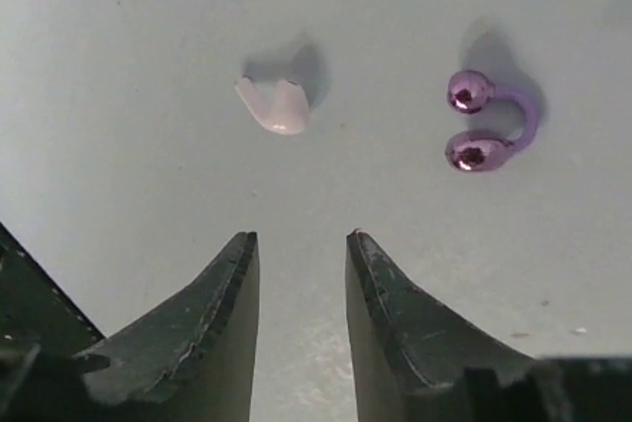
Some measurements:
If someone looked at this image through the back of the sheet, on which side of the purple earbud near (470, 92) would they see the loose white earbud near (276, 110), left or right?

right

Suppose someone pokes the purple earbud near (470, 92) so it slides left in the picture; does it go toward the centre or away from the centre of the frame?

toward the centre

